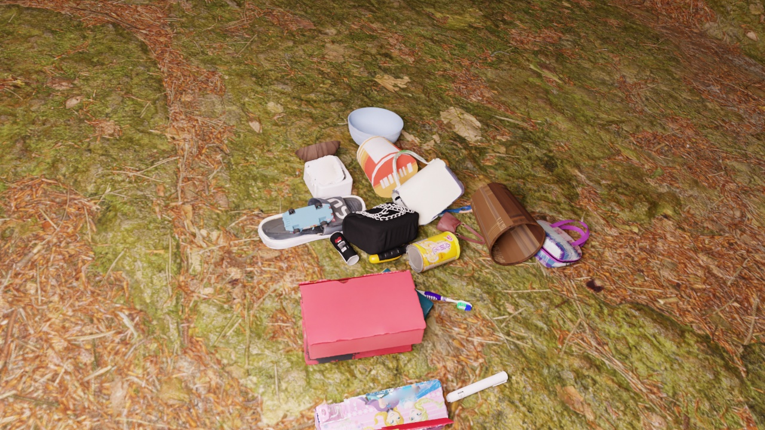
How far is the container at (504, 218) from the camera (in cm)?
128.4
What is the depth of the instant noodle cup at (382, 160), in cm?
137.5
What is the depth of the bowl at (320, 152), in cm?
139.1
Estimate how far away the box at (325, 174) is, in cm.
133.1
